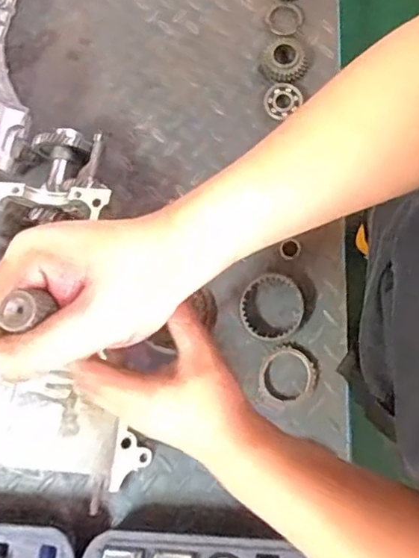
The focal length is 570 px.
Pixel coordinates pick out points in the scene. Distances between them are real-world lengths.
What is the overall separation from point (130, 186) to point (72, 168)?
75mm

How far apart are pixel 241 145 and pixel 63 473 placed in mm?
427

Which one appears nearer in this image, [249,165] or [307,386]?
[249,165]

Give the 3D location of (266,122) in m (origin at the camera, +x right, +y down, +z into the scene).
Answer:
(0.073, -0.207, 0.732)

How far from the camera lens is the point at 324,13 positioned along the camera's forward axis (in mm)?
732

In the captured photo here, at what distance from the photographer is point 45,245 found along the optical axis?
300 millimetres

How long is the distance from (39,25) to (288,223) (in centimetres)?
65.0

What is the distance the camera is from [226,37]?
0.759m

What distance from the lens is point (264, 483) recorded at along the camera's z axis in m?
0.433

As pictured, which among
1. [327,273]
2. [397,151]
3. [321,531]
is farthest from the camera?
[327,273]

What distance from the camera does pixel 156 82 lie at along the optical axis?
2.539ft

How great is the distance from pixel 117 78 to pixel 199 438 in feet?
1.728

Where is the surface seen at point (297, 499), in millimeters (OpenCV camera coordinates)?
(63, 140, 426)

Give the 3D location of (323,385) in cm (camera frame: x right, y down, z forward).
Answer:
(13.8, 11.8, 71.3)

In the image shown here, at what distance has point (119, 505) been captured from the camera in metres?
0.757

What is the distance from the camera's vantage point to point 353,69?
306 mm

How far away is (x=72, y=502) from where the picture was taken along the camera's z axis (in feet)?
2.522

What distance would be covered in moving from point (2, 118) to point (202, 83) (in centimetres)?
24.6

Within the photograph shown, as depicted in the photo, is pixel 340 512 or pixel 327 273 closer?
pixel 340 512

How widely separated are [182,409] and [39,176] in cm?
46.9

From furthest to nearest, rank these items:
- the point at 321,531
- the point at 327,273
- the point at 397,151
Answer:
the point at 327,273
the point at 321,531
the point at 397,151

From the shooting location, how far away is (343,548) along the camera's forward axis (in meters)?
0.412

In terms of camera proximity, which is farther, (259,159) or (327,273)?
(327,273)
